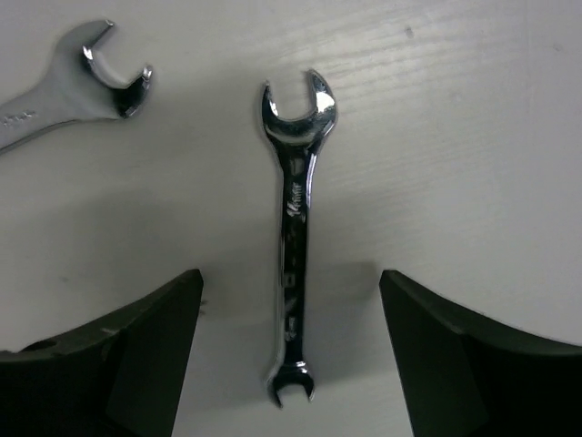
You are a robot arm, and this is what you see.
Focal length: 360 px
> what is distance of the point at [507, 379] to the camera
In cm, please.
Looks like 6.1 cm.
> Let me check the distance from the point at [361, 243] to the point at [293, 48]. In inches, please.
Straight line: 3.2 in.
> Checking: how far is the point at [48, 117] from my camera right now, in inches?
Its depth is about 5.0 in.
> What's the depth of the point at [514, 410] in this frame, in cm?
6.1 cm, roughly.
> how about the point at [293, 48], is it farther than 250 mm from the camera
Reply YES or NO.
NO
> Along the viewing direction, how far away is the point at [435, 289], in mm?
About 161 mm from the camera.
